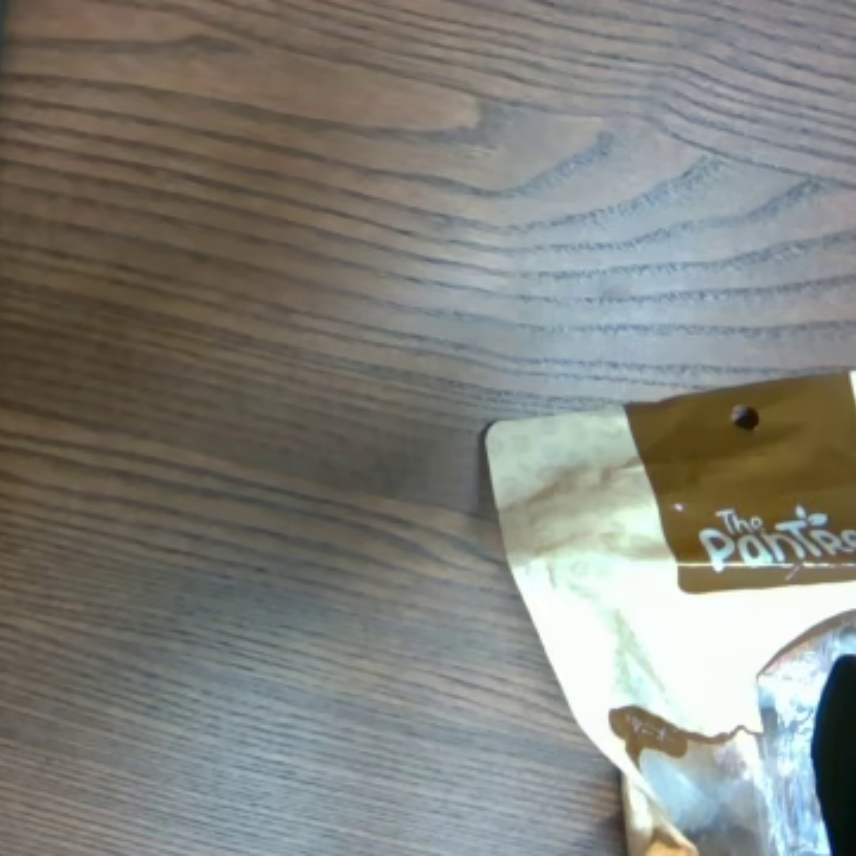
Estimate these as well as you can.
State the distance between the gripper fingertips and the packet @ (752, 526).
I'd put it at 160 mm.
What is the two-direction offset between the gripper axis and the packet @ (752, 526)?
It's 107 mm to the right and 46 mm down.
